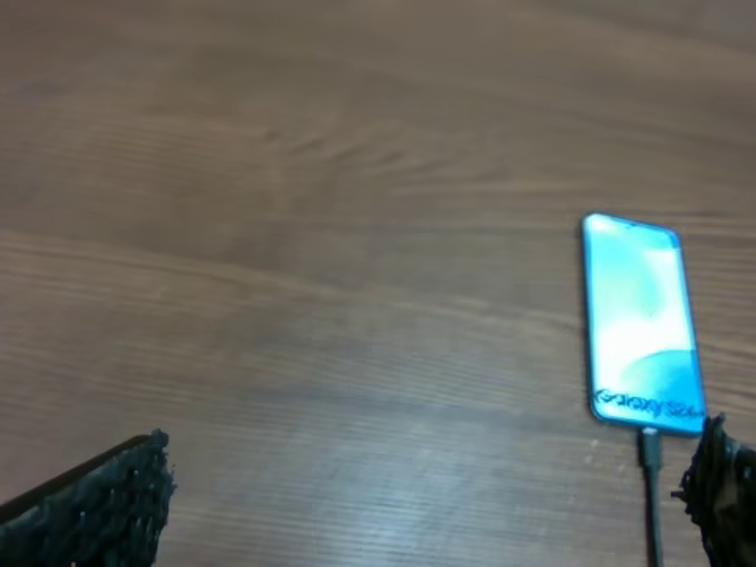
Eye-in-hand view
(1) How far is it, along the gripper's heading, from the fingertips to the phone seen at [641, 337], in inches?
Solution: I'd say 8.6 inches.
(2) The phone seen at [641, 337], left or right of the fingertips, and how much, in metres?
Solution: 0.151 metres to the right, approximately.
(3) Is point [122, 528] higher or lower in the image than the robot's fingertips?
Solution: Point [122, 528] is lower in the image.
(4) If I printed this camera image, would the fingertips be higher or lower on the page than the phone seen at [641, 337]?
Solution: In the camera image, the fingertips appear lower than the phone seen at [641, 337].
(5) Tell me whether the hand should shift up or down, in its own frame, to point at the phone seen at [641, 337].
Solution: Move down.
